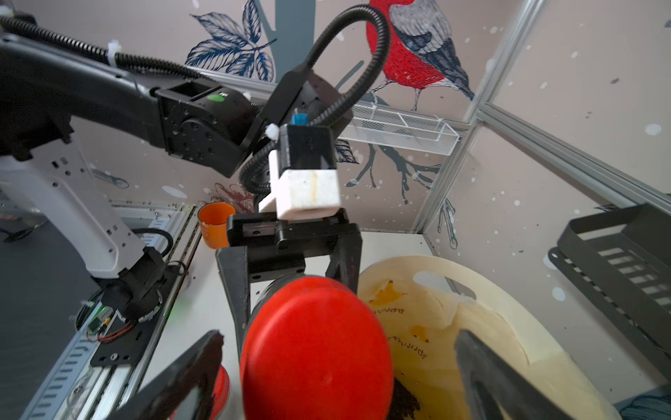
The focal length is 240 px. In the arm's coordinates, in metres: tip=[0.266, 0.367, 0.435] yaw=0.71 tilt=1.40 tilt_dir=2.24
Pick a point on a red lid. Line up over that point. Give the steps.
Red lid: at (315, 361)
Going straight down, the gripper lands at: (336, 345)
Error right in the picture ~ -0.008 m
Error up in the picture ~ -0.005 m
Picture right, in the arm's axes = (cos(yaw), sin(yaw)) = (cos(0.71), sin(0.71)) = (0.758, 0.652)
Picture up, in the arm's axes = (-sin(yaw), cos(yaw)) = (-0.652, 0.758)
Move = error right * picture right + error up * picture up = -0.008 * (0.758, 0.652) + (-0.005) * (-0.652, 0.758) = (-0.003, -0.009) m
Goal = tip + move = (0.266, 0.367) + (-0.003, -0.009) = (0.263, 0.358) m
Length of the move = sqrt((-0.003)**2 + (-0.009)**2) = 0.009 m
Already lined up (within 0.02 m)? 0.009 < 0.02, so yes
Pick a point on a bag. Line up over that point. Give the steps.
Bag: at (423, 315)
Going straight down, the gripper lands at: (336, 345)
Error right in the picture ~ 0.190 m
Error up in the picture ~ 0.163 m
Picture right, in the arm's axes = (cos(yaw), sin(yaw)) = (cos(0.71), sin(0.71)) = (0.758, 0.652)
Picture up, in the arm's axes = (-sin(yaw), cos(yaw)) = (-0.652, 0.758)
Move = error right * picture right + error up * picture up = 0.190 * (0.758, 0.652) + 0.163 * (-0.652, 0.758) = (0.038, 0.247) m
Goal = tip + move = (0.266, 0.367) + (0.038, 0.247) = (0.304, 0.614) m
Length of the move = sqrt(0.038**2 + 0.247**2) = 0.250 m
Already lined up (within 0.02 m)? 0.250 >= 0.02, so no
